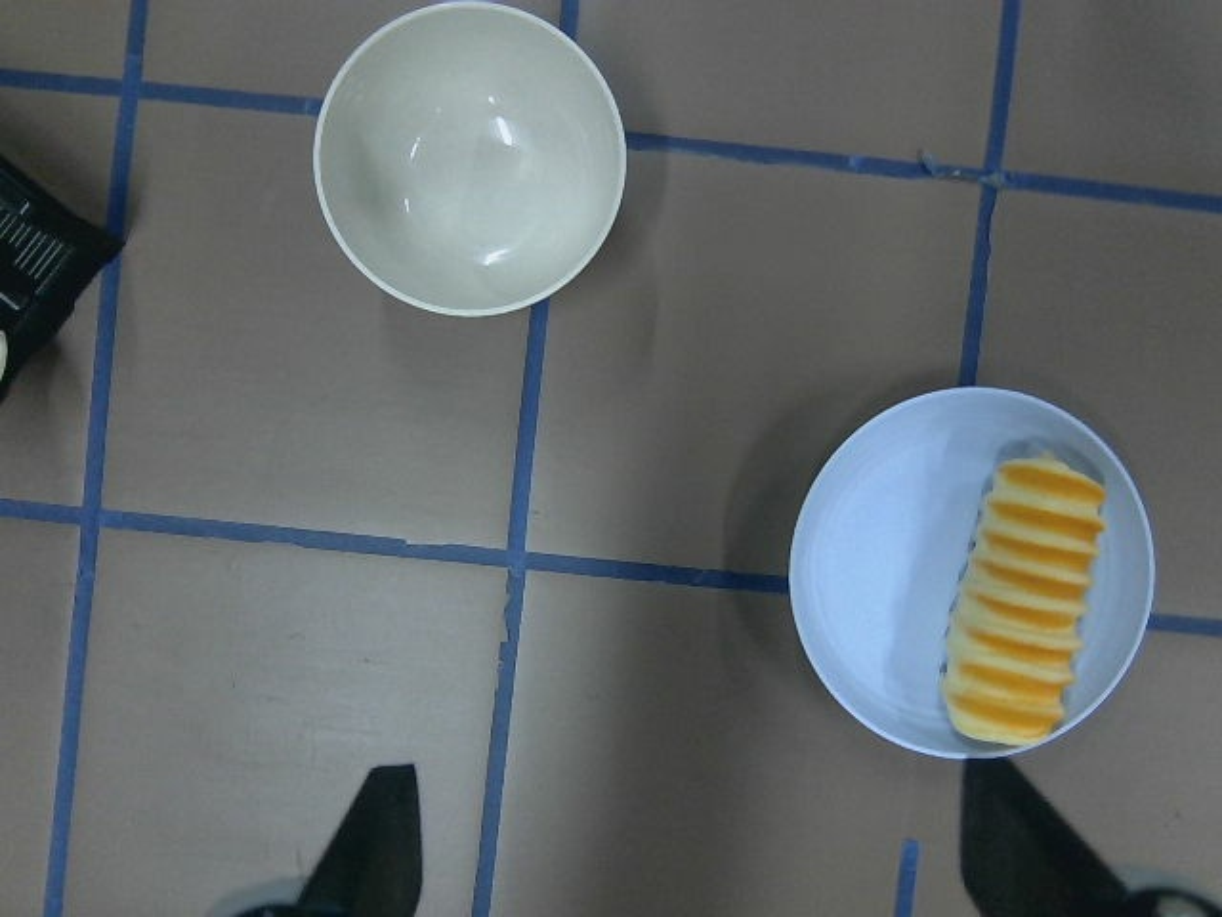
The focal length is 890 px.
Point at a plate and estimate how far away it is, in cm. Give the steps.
Location: (888, 514)
Edge pixels: (791, 573), (1154, 573)
Size in the image = 1154 - 791 = 363 px
Actual size ~ 19.6 cm
Depth = focal length * actual size / size in the image = 890 * 19.6 / 363 = 48.1 cm
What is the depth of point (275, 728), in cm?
49.9
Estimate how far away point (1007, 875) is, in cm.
12.9
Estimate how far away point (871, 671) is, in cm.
49.6
